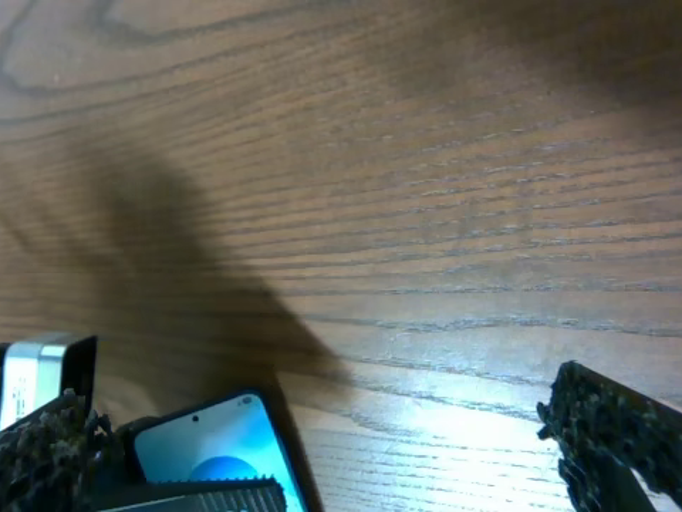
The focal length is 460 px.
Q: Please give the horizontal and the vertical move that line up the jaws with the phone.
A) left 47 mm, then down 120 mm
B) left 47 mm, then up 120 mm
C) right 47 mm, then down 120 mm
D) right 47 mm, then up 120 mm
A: A) left 47 mm, then down 120 mm
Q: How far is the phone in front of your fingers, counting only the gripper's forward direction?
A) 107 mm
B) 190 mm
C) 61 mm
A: A) 107 mm
